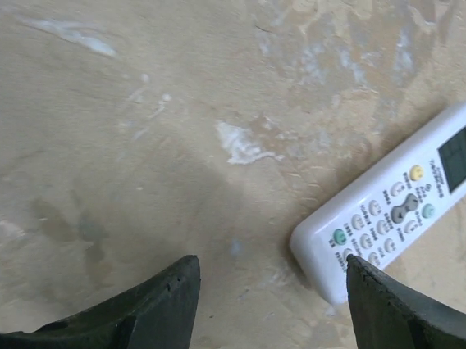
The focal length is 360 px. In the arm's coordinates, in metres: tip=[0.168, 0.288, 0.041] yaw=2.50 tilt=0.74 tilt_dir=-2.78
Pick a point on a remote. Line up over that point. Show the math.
Remote: pixel (381, 212)
Going straight down, the gripper lands at: (250, 246)
Offset right in the image ≈ 0.060 m
Offset up in the image ≈ 0.015 m
Image right, in the arm's axes = (cos(yaw), sin(yaw)) = (cos(2.50), sin(2.50)) = (-0.801, 0.598)
Image up, in the arm's axes = (-sin(yaw), cos(yaw)) = (-0.598, -0.801)
Move = offset right * image right + offset up * image up = 0.060 * (-0.801, 0.598) + 0.015 * (-0.598, -0.801) = (-0.057, 0.024) m
New position = tip + move = (0.168, 0.288) + (-0.057, 0.024) = (0.111, 0.312) m
Distance to move = sqrt((-0.057)^2 + 0.024^2) = 0.062 m
Already lined up (within 0.02 m)? 0.062 >= 0.02, so no
